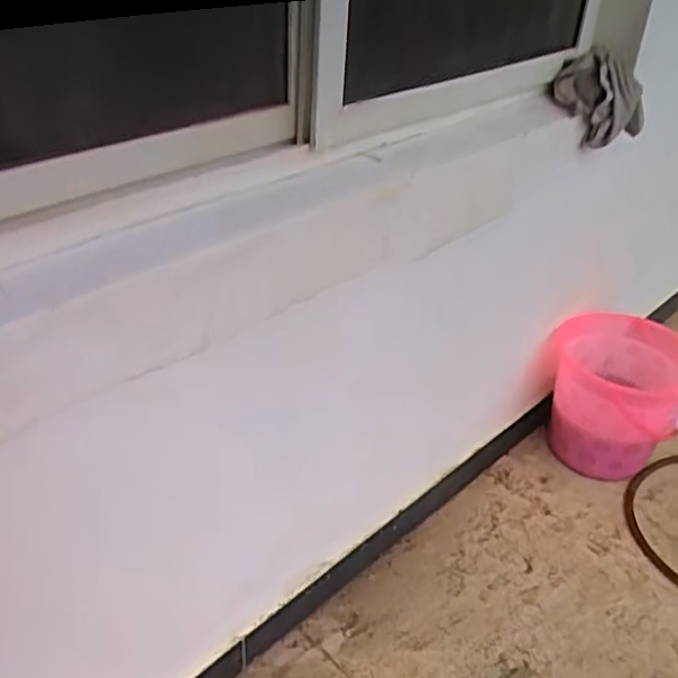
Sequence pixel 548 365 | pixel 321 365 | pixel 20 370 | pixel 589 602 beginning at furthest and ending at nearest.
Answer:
pixel 548 365, pixel 589 602, pixel 321 365, pixel 20 370

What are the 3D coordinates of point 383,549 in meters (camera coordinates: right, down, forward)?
(0.089, 0.421, 1.446)

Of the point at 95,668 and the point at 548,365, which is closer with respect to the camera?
the point at 95,668

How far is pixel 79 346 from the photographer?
721 mm

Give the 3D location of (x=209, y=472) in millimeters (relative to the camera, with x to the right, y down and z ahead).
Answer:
(-185, 190, 1035)

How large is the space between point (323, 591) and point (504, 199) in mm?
784

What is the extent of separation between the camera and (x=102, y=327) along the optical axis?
0.731m

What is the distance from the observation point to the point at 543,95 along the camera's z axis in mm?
1326

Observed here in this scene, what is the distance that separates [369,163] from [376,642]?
857 millimetres

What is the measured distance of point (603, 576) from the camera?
57.90 inches

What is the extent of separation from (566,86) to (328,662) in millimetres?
1135

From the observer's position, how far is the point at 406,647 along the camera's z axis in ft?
4.321

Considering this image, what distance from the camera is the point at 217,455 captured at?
1035 millimetres

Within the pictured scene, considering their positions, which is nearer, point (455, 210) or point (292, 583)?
point (455, 210)

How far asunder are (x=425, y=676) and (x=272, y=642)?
27.9 cm

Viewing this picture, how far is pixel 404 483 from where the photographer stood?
1.427 metres

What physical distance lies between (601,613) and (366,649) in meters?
0.464

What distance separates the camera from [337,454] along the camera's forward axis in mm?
1290

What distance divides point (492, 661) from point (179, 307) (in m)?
0.924

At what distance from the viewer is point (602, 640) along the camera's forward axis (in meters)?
1.338

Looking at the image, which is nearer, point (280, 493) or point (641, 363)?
point (280, 493)

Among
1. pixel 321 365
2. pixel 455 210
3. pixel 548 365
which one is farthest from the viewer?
pixel 548 365

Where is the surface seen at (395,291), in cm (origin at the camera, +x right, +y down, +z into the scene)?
(8.5, -7.1, 108.0)
